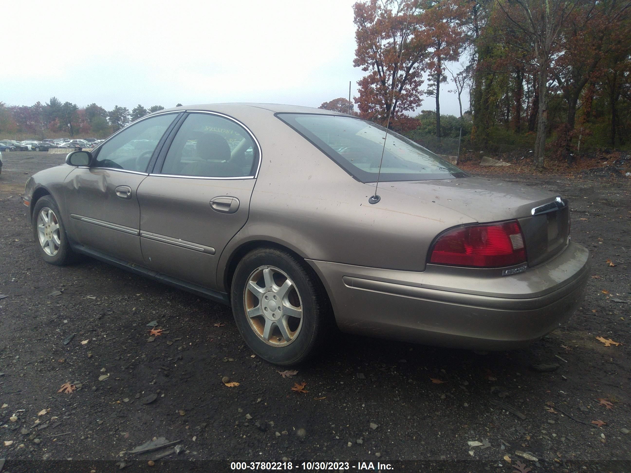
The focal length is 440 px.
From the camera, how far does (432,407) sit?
232cm

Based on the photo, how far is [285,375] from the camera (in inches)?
103

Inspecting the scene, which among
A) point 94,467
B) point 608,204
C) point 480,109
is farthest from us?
point 480,109

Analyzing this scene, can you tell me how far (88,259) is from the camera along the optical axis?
15.2ft

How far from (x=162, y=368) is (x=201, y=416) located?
21.9 inches

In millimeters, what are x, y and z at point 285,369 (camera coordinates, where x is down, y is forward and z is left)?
(811, 2660, 183)

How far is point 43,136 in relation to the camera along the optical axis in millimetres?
70062

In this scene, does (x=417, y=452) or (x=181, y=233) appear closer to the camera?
(x=417, y=452)

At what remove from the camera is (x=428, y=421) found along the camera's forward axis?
7.22 ft

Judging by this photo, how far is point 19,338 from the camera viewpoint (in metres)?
2.97

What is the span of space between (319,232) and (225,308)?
1.61 m

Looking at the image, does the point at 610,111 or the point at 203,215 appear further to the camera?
the point at 610,111

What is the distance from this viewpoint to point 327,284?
235 centimetres

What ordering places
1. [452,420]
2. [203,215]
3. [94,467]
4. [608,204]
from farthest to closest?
[608,204], [203,215], [452,420], [94,467]

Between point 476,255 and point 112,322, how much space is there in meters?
2.62

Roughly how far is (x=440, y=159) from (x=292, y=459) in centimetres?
236

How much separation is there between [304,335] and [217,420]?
2.07 feet

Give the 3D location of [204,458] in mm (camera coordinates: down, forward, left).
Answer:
(990, 1949, 494)

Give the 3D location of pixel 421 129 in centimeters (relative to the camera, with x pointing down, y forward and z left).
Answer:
(-748, 3061, -741)

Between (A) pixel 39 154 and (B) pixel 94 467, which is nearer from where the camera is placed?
(B) pixel 94 467

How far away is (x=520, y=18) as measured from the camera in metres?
17.6

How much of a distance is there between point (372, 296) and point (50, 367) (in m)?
1.99

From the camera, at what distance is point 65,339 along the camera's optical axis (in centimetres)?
297
